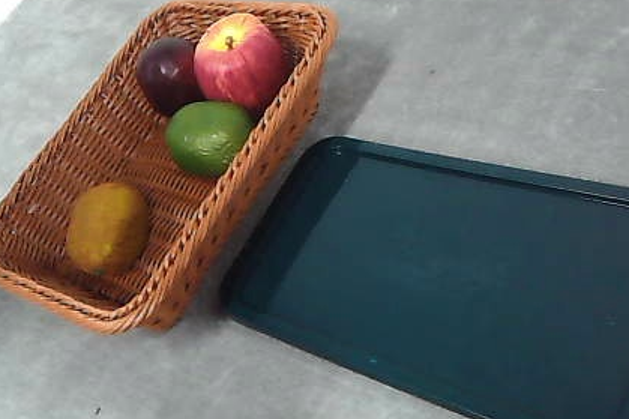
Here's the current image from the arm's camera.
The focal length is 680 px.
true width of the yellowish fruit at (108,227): 59 millimetres
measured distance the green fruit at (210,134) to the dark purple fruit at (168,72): 83 millimetres
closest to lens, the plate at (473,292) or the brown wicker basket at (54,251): the plate
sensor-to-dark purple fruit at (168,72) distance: 527 millimetres
